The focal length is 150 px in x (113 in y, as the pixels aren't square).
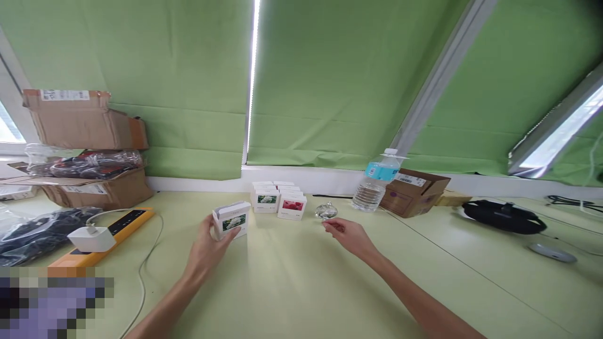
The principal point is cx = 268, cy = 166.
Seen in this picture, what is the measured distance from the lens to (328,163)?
73.1cm

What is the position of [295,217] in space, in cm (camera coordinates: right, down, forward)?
(9.0, 22.3, 48.3)

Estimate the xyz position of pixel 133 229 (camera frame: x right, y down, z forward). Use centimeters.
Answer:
(-35.6, 22.0, 39.1)

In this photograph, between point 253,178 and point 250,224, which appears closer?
point 250,224

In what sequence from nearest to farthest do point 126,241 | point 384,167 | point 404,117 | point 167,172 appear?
point 126,241, point 384,167, point 167,172, point 404,117

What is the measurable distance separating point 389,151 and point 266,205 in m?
0.476

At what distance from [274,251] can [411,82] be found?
91.7 centimetres

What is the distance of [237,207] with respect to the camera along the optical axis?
0.350 meters

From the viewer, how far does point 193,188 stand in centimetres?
61.5

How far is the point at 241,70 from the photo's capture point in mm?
461

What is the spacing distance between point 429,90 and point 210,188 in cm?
100.1

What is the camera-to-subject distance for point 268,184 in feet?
1.782

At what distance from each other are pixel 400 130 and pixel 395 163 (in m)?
0.312

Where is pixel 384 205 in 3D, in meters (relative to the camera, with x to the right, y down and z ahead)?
(0.477, 0.209, 0.601)

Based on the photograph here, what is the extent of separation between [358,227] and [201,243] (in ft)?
1.111

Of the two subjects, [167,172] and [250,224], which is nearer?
[250,224]

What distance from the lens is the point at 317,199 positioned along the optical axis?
665 millimetres

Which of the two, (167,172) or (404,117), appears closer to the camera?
(167,172)

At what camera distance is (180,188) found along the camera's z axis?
24.04 inches

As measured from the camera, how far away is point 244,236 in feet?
1.349

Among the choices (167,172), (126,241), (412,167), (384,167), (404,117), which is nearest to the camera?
(126,241)

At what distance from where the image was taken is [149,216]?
43.5 centimetres

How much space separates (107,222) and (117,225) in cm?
3.8
